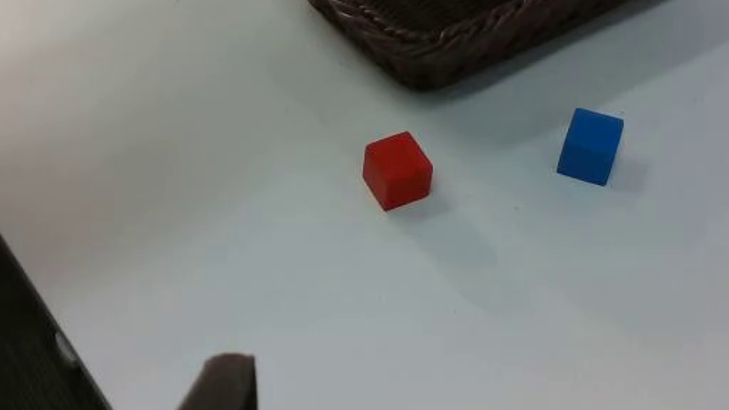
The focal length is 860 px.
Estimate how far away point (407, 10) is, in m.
0.594
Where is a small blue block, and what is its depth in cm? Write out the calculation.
Location: (595, 133)
Edges: (581, 178), (600, 114)
Size in pixels = sqrt((600 - 581)^2 + (178 - 114)^2) = 67 px
Actual size: about 3.8 cm
Depth = focal length * actual size / size in pixels = 860 * 3.8 / 67 = 48.8 cm
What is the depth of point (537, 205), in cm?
49.4
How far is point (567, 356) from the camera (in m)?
0.430
